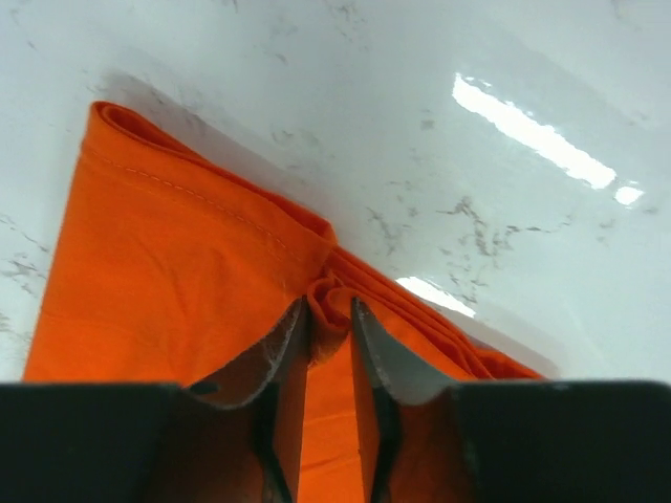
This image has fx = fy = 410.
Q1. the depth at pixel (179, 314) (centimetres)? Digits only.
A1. 17

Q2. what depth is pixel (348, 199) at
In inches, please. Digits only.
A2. 6

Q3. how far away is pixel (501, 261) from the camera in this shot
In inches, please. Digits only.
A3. 6

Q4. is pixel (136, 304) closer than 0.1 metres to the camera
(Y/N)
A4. N.

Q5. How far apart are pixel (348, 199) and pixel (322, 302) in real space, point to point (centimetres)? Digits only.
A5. 4

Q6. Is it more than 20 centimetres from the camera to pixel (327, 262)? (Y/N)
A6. N.

